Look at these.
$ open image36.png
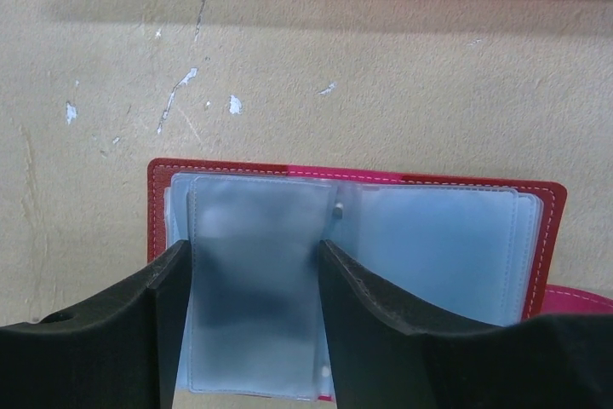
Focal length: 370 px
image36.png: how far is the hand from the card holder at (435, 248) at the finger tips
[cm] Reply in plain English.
Close to 7.2 centimetres.
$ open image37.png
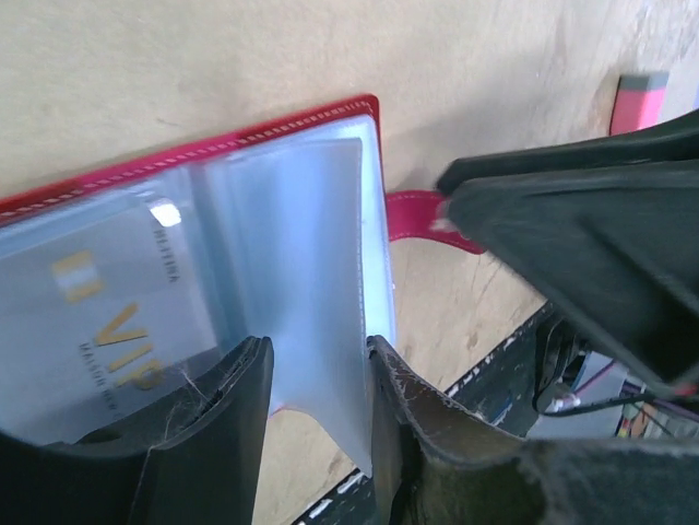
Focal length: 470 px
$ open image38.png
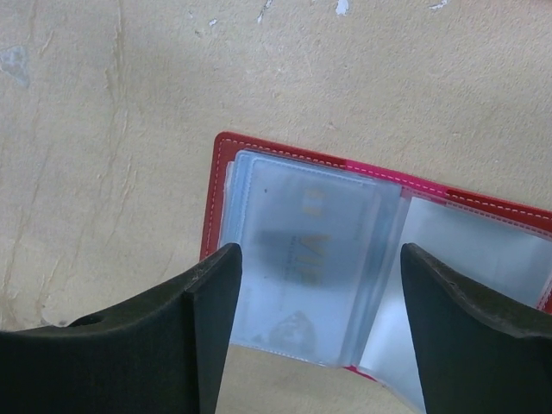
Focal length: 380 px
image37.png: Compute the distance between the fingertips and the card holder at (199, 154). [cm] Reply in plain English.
It measures 6.7 centimetres.
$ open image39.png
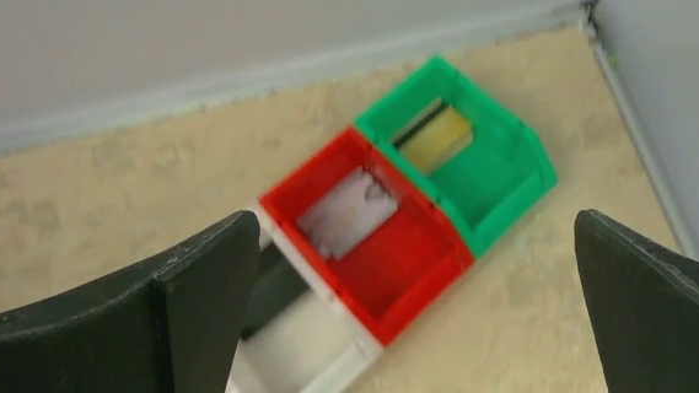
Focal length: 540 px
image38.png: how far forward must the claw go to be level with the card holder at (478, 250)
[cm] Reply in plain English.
Approximately 0.6 centimetres.
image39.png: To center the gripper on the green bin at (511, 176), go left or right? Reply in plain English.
Right, as far as I can tell.
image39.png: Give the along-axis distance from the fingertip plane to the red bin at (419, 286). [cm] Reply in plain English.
14.3 centimetres more.
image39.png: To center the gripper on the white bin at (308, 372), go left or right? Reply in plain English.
The answer is left.
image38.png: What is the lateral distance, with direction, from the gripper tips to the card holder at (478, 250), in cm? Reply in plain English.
Looks like 6.7 centimetres to the right.
